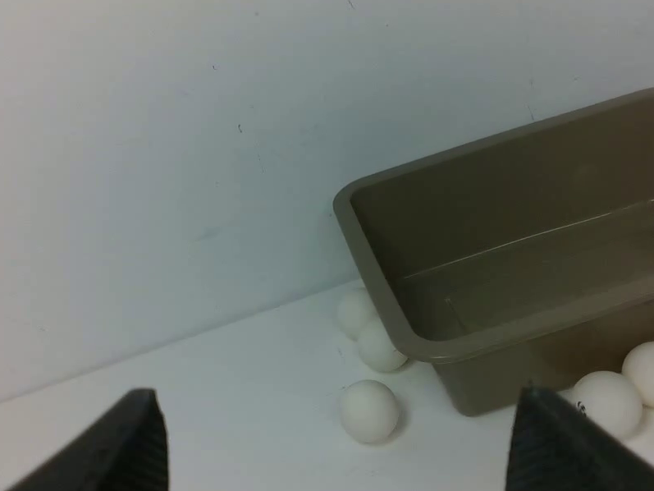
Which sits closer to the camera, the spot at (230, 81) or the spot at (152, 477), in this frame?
I'd say the spot at (152, 477).
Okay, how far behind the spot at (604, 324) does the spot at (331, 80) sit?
Around 11.3 centimetres, I think.
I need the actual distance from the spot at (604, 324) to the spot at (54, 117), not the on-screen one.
approx 39.6 centimetres
